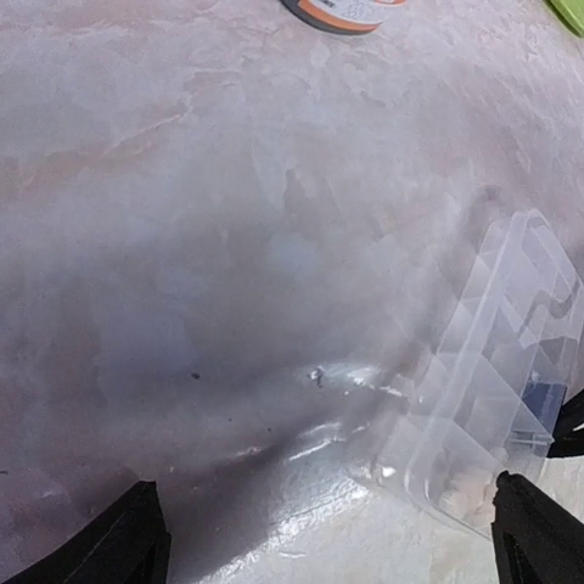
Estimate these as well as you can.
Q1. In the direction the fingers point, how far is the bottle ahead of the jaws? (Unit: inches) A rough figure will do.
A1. 4 inches

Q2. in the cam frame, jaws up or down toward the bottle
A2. Up

